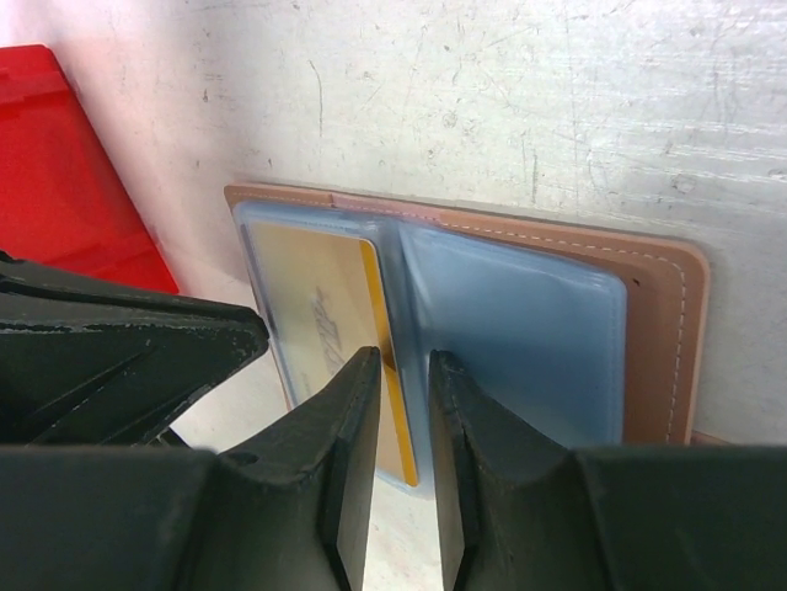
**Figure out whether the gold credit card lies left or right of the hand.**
left

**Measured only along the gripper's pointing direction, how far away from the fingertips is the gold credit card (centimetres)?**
approx. 2.9 cm

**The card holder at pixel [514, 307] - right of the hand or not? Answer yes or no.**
yes

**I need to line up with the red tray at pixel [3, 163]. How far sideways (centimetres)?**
left by 19.2 cm

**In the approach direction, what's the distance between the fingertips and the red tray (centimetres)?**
approx. 12.7 cm

